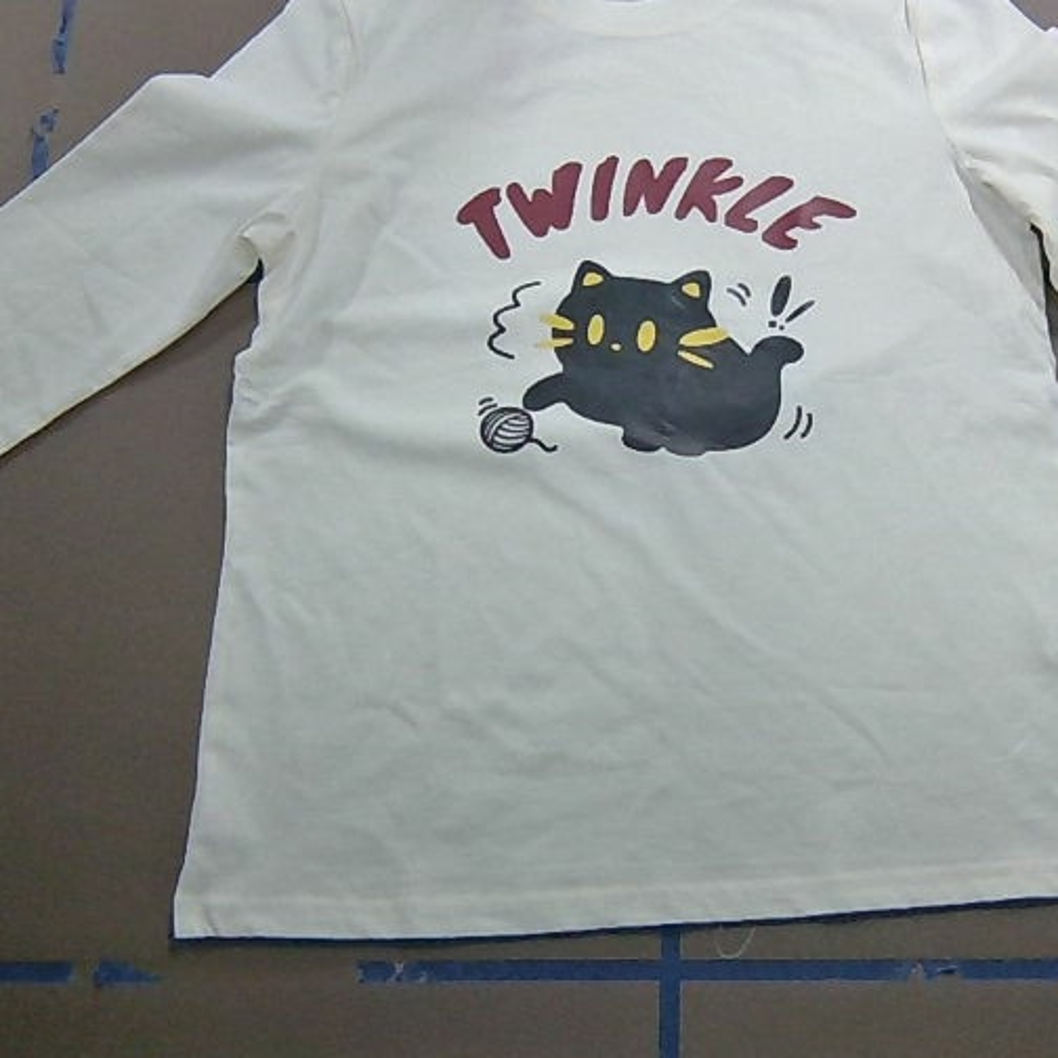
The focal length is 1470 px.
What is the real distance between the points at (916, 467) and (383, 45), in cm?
44.0
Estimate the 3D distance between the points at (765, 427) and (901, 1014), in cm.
32.8
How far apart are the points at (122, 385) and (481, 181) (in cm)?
24.8
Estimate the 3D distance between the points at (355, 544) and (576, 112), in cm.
31.0
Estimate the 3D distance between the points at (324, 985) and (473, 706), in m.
0.159
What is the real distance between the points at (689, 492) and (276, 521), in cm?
23.7
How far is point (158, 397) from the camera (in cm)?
86.8
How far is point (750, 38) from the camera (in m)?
0.960
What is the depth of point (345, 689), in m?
0.805
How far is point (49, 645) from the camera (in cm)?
81.8
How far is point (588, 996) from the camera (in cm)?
75.6
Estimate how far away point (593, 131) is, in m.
0.934
